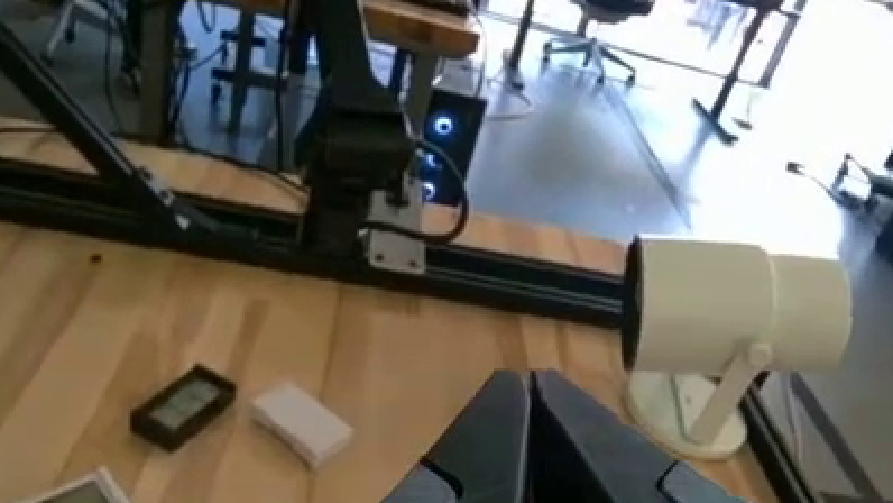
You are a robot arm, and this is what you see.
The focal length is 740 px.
sideways move needed to align with the white charger block at column 312, row 432? Give it in centimeters. A rough figure will do. -> Close to 12 centimetres left.
In the direction the gripper is pointing, how far off is the white charger block at column 312, row 432? Give it in centimeters. A rough figure will do. -> 33 centimetres or so.
